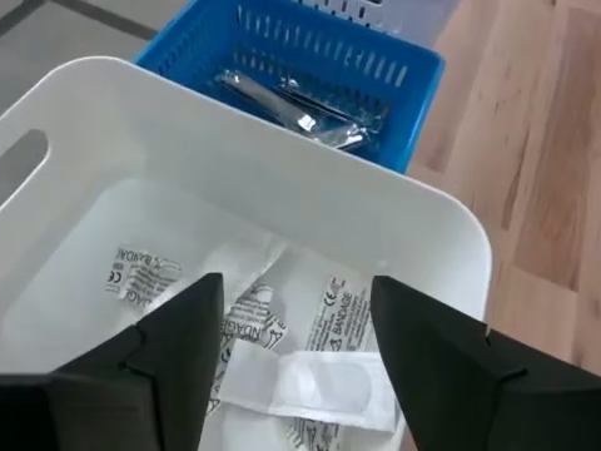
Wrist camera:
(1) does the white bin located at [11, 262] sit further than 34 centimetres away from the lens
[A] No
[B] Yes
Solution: [A] No
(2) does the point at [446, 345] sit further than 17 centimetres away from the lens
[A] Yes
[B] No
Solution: [B] No
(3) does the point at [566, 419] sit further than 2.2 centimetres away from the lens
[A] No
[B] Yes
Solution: [B] Yes
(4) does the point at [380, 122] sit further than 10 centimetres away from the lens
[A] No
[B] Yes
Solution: [B] Yes
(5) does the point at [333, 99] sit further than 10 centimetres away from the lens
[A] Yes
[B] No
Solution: [A] Yes
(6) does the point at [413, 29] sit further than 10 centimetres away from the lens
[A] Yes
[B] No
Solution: [A] Yes
